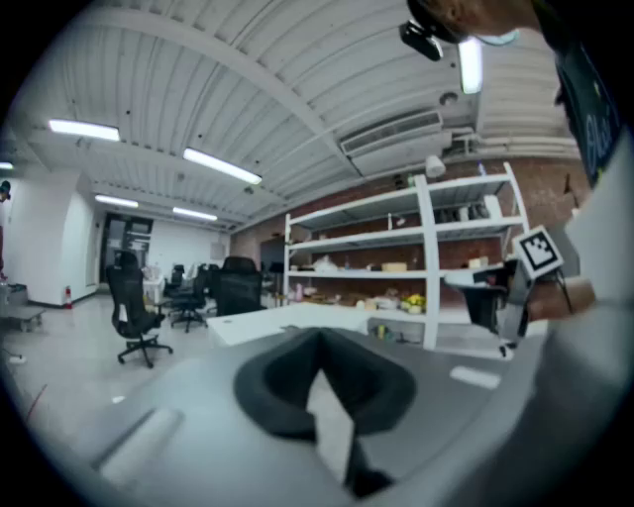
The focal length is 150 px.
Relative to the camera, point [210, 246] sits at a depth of 492.7 cm.
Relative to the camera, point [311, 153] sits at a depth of 217.5 cm.
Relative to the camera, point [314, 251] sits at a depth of 265.1 cm.
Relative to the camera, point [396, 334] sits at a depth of 171.8 cm.
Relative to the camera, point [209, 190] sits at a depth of 298.4 cm.
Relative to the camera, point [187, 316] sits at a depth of 222.3 cm.
